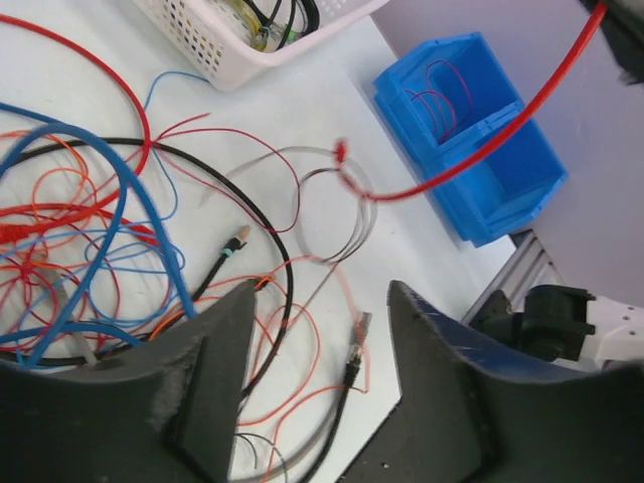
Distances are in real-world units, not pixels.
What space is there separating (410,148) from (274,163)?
249mm

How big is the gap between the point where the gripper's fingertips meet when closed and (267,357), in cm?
25.3

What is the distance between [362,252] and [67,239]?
320mm

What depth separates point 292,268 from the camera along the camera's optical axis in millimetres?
432

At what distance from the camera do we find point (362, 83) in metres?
0.633

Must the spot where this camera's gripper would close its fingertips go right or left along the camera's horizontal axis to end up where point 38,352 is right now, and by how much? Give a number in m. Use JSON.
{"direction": "left", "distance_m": 0.202}

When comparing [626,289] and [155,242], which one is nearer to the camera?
[155,242]

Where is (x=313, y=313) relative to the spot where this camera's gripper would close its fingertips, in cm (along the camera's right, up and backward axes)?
(-1.2, -5.9, -28.6)

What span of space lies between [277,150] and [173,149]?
0.426 ft

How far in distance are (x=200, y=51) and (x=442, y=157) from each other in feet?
1.174

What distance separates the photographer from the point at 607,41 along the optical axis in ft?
0.742

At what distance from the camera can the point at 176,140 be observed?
412 millimetres

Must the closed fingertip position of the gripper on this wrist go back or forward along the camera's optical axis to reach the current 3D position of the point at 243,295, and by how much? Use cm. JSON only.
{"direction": "back", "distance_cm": 2.1}

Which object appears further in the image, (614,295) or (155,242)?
(614,295)

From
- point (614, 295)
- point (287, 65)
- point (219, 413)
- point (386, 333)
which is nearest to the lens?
point (219, 413)

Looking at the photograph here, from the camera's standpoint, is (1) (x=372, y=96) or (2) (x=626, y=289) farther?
(2) (x=626, y=289)

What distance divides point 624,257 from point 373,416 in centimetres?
57.3

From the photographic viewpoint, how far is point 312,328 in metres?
0.428

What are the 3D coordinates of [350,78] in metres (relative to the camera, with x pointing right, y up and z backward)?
(0.040, 0.261, -0.618)

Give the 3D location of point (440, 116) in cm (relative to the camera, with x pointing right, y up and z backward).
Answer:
(21.4, 23.9, -72.9)

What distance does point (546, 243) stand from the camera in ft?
2.540

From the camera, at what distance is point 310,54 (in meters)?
0.584

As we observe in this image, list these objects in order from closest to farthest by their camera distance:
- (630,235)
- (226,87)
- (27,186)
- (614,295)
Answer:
(27,186) → (226,87) → (630,235) → (614,295)

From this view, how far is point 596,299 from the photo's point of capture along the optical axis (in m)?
0.467

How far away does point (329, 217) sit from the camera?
0.495 m

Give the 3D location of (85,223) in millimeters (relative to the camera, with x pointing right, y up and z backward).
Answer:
(-206, 18, -334)

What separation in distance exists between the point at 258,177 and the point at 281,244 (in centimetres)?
8.5
